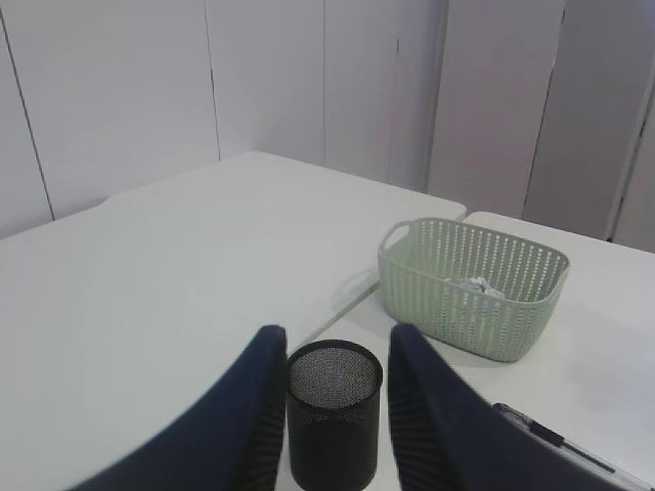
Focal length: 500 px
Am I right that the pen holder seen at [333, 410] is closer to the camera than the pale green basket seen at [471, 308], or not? yes
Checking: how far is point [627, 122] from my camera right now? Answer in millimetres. 1666
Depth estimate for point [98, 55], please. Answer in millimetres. 940
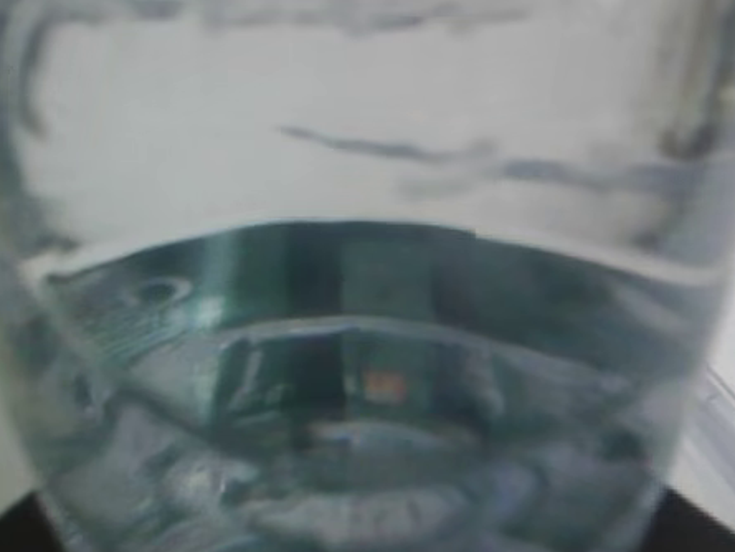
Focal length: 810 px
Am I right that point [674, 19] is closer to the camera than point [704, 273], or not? no
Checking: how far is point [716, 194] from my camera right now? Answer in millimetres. 233
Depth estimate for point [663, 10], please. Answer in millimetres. 310
